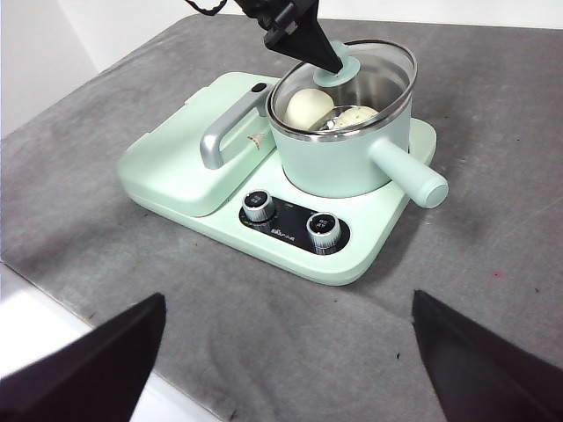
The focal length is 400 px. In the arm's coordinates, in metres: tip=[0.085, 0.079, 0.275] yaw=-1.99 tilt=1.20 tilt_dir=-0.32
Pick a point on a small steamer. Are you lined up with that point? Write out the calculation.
Small steamer: pixel (339, 163)
Spot straight below the gripper: below the picture
Gap right in the picture ≈ 0.015 m
Gap up in the picture ≈ 0.255 m
Picture right, in the arm's axes = (cos(yaw), sin(yaw)) = (cos(-1.99), sin(-1.99)) = (-0.407, -0.913)
Picture up, in the arm's axes = (-sin(yaw), cos(yaw)) = (0.913, -0.407)
Move = gap right × picture right + gap up × picture up = 0.015 × (-0.407, -0.913) + 0.255 × (0.913, -0.407) = (0.227, -0.117) m
Target = tip + move = (0.085, 0.079) + (0.227, -0.117) = (0.312, -0.038) m
Distance to move = √(0.227² + (-0.117)²) = 0.255 m
Lined up (within 0.02 m)? 0.255 ≥ 0.02, so no
